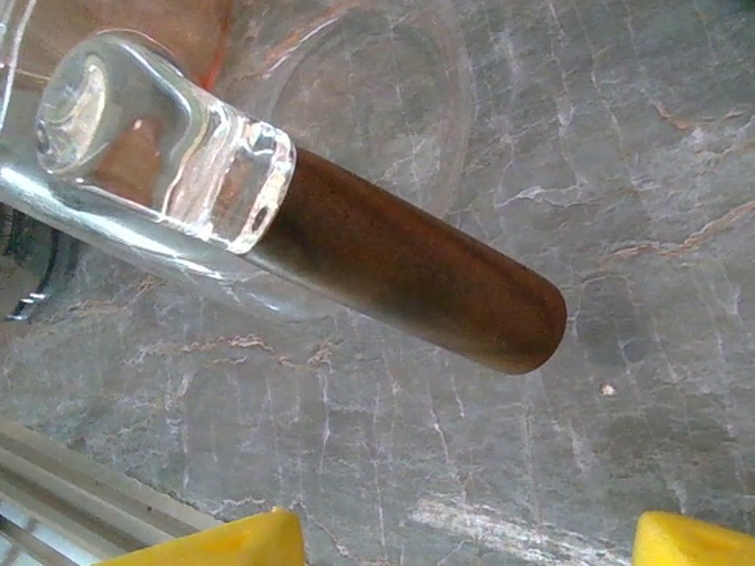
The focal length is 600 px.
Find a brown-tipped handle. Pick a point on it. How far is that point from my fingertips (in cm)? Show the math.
Where the fingertips would meet: pixel (469, 541), depth ≈ 9.3 cm
Brown-tipped handle: pixel (342, 236), depth ≈ 9.1 cm
Forward = object depth − fingertip depth = 9.1 − 9.3 = -0.2 cm
Right of the fingertips ≈ -1.9 cm
Down from the fingertips ≈ -4.7 cm
Distance = √(forward² + right² + down²) = √((-0.2)² + (-1.9)² + (-4.7)²) = 5.1 cm
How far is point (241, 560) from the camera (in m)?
0.074
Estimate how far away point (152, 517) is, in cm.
24.2
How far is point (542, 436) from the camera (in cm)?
15.7
